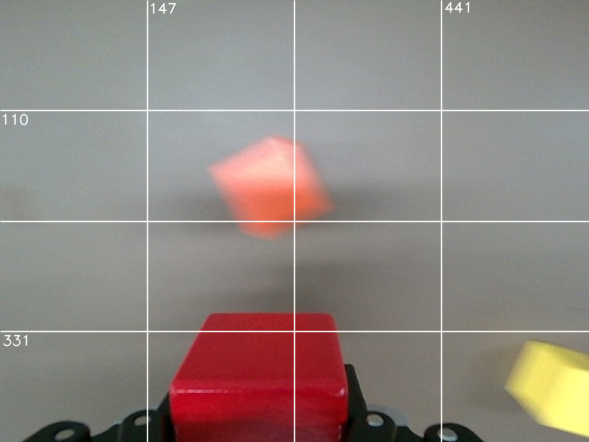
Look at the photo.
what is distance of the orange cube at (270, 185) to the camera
10.3 inches.
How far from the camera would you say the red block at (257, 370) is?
4.8 inches.
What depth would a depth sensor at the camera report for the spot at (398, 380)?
13.3 inches.
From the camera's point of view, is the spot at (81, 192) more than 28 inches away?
No.
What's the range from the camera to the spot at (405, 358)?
13.2 inches.
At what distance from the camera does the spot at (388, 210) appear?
12.3 inches.
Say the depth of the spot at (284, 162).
10.2 inches.
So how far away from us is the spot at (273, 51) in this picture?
11.4 inches.
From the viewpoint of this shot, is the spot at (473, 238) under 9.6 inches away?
No.
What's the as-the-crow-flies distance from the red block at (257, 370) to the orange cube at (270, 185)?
6.1 inches.
